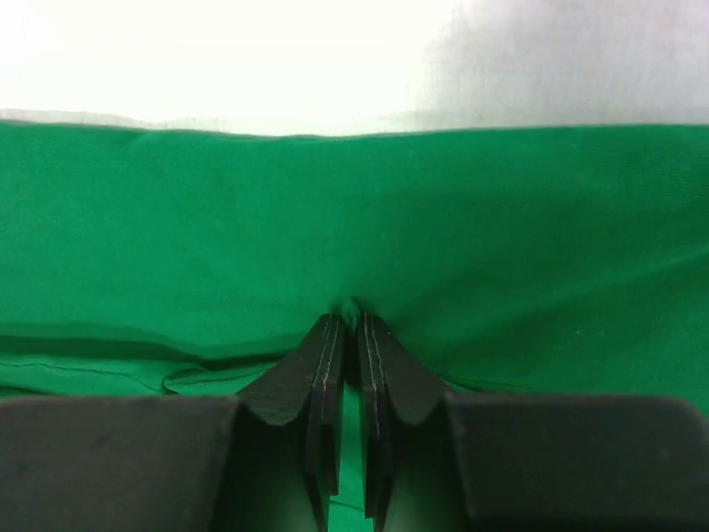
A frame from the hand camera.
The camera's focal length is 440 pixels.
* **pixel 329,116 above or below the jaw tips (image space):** Above
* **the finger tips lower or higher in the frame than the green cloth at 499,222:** Lower
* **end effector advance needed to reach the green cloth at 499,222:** 8mm
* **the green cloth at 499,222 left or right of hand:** Right
